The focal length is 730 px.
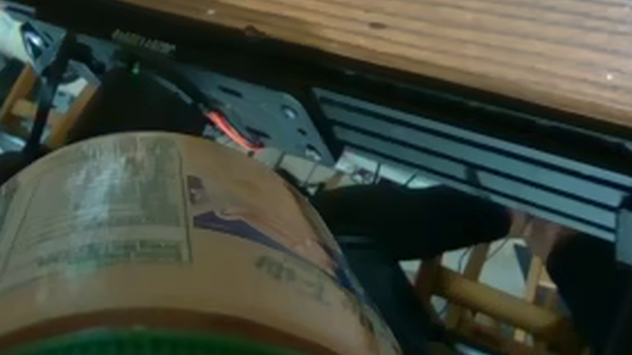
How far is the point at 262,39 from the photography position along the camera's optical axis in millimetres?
349

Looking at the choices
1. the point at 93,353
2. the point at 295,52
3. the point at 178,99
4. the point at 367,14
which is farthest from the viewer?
the point at 178,99

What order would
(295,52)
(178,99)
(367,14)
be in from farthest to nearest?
(178,99) → (295,52) → (367,14)

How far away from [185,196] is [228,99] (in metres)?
0.303

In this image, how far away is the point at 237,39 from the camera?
357 millimetres

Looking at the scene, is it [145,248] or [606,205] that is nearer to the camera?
[145,248]

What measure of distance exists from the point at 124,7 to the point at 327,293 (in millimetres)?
346

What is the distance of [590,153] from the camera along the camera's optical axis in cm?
29.0

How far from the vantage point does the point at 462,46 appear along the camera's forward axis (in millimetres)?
279

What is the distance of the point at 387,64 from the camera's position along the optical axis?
317 millimetres

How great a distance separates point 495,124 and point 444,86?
25mm

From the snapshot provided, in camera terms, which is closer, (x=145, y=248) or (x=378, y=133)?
(x=145, y=248)

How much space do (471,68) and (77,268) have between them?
238 millimetres

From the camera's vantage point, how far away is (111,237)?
75mm

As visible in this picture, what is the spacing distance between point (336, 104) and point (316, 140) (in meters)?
0.035

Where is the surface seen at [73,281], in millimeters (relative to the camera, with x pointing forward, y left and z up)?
(69, 23, -10)

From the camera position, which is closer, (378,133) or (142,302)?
(142,302)

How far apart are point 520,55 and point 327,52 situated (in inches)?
3.64

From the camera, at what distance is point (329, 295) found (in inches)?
3.11

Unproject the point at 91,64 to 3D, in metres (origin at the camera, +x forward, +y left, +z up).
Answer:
(0.391, 0.125, 0.063)

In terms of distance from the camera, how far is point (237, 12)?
0.339 meters

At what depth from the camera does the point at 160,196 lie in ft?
0.274

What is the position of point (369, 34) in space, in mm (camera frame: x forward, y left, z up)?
(300, -21, 58)
